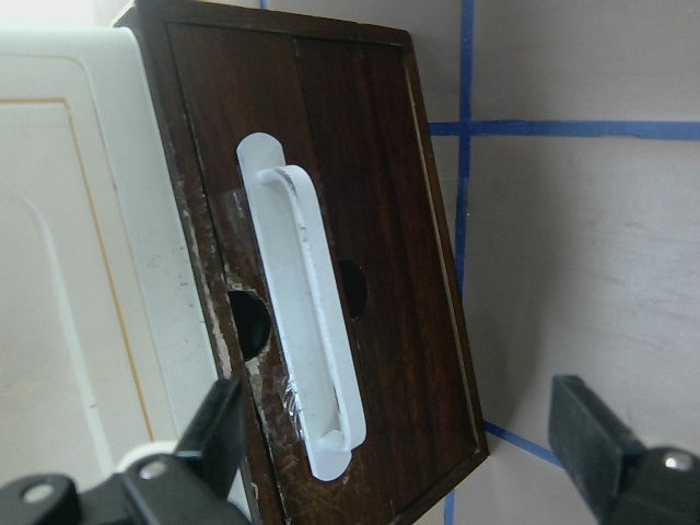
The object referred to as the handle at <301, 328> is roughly 20.1 cm long.
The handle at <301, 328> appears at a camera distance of 28.6 cm.
